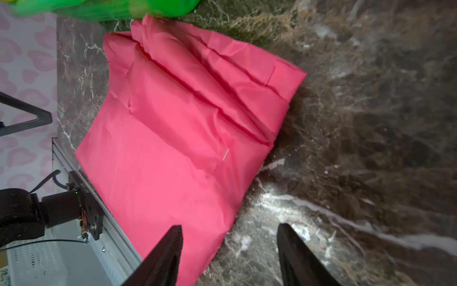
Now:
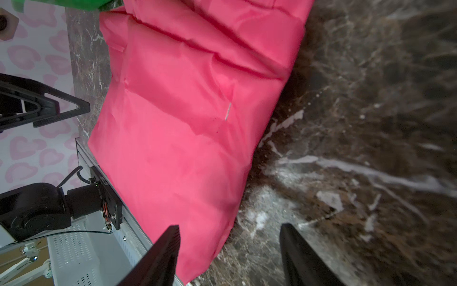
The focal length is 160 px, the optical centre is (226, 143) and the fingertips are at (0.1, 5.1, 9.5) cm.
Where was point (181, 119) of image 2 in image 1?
[183, 153]
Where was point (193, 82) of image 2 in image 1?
[198, 126]
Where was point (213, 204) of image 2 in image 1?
[206, 229]
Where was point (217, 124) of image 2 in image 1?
[215, 163]
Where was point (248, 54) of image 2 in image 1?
[246, 116]
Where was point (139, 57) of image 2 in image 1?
[146, 90]
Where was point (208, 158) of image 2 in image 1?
[206, 190]
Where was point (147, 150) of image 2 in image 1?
[145, 173]
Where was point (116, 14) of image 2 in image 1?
[121, 38]
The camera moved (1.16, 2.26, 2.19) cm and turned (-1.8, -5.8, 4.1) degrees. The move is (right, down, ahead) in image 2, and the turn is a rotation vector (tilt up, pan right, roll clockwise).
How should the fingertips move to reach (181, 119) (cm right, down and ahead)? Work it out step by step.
Match in image 1: (183, 153)
Lens distortion: small
Without the rotation = (183, 153) rotated by (1.8, 5.8, -4.1) degrees = (201, 150)
Parallax in y = 150 - 119 = 31 px
Pixels from centre = 150 - 143 = 7 px
Depth = (focal length * move down - pixels from centre * move ahead) / parallax = (160 * 2.26 - 7 * 2.19) / 31 = (361.6 - 15.33) / 31 = 346.27 / 31 = 11.2 cm
Right of the camera ~ -3.2 cm
Down from the camera ~ -1.5 cm
Offset = (right, down, depth) - fingertips = (-3.2, -1.5, 11.2) - (0.1, 5.1, 9.5) = (-3.3, -6.6, 1.7) cm
Between the fingers? no
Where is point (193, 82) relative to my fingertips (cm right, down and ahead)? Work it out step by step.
Match in image 1: (198, 126)
Lens distortion: small
Without the rotation = (198, 126) rotated by (1.8, 5.8, -4.1) degrees = (213, 123)
Parallax in y = 123 - 82 = 41 px
Pixels from centre = 123 - 143 = -20 px
Depth = (focal length * move down - pixels from centre * move ahead) / parallax = (160 * 2.26 - (-20) * 2.19) / 41 = (361.6 - (-43.8)) / 41 = 405.4 / 41 = 9.9 cm
Right of the camera ~ -2.0 cm
Down from the camera ~ -3.5 cm
Offset = (right, down, depth) - fingertips = (-2.0, -3.5, 9.9) - (0.1, 5.1, 9.5) = (-2.1, -8.6, 0.4) cm
Between the fingers? no
